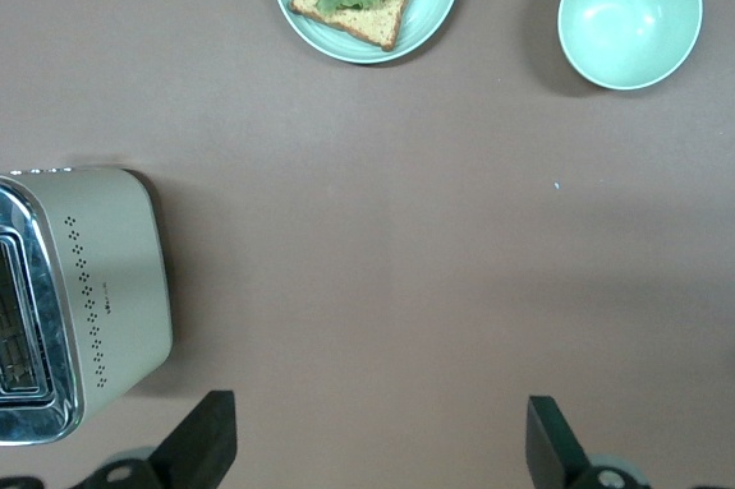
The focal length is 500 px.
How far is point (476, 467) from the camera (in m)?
0.621
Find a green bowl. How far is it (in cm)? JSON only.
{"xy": [629, 18], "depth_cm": 50.7}
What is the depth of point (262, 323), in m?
0.605
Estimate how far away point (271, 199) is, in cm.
57.7
